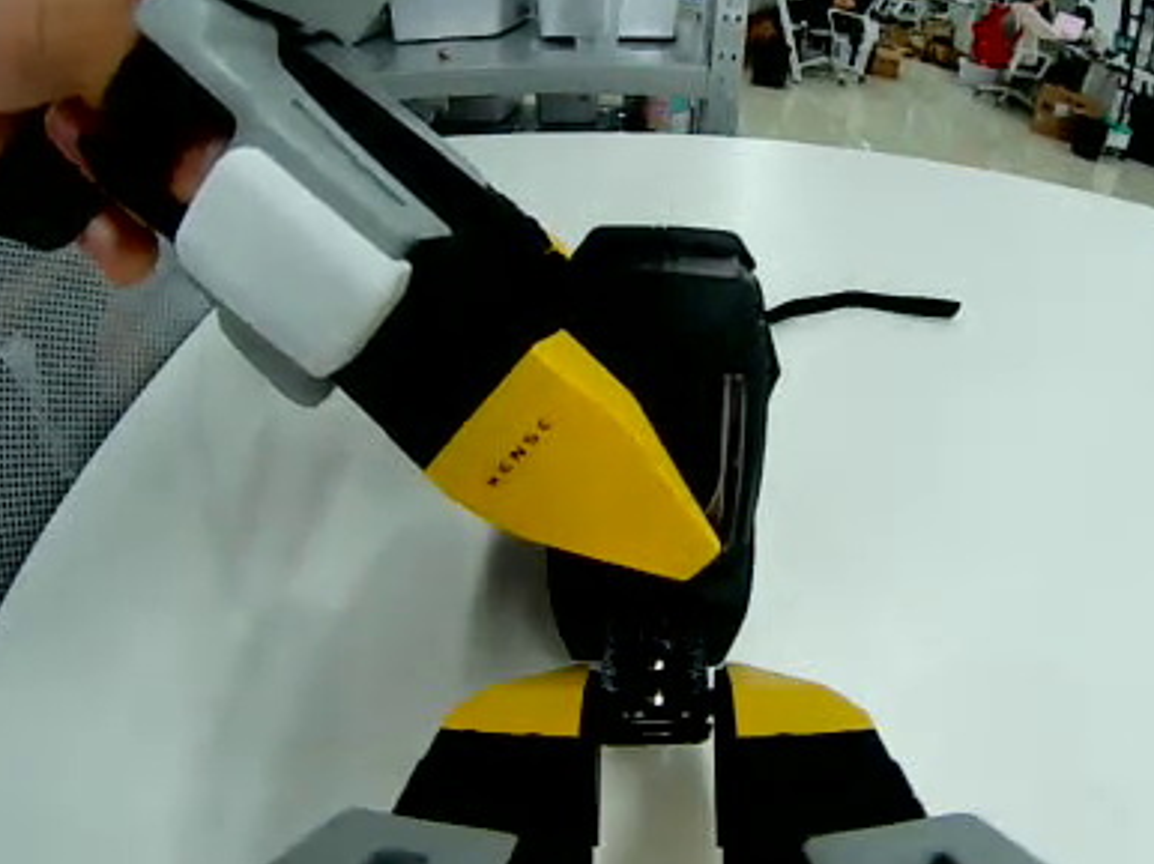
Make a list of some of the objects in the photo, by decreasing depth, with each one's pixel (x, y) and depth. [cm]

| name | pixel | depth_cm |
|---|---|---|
| cardboard box | [1053, 106] | 345.1 |
| gray metal shelf | [512, 64] | 87.3 |

